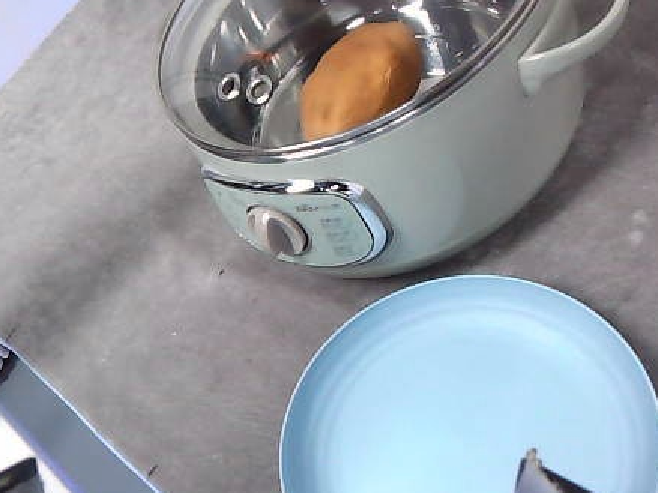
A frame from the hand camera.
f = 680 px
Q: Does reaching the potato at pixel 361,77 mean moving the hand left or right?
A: Right.
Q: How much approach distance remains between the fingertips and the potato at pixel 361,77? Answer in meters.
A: 0.316m.
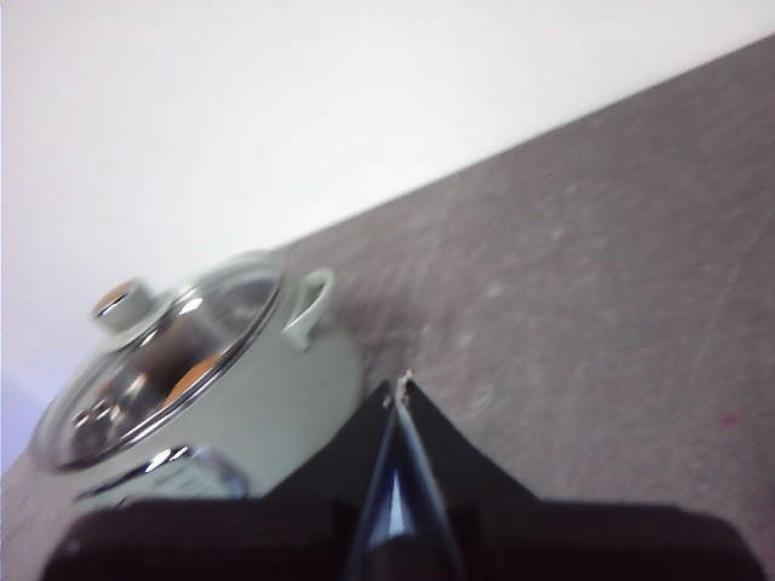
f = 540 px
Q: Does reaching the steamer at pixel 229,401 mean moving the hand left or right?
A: Left.
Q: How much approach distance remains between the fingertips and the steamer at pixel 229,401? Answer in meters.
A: 0.197m.
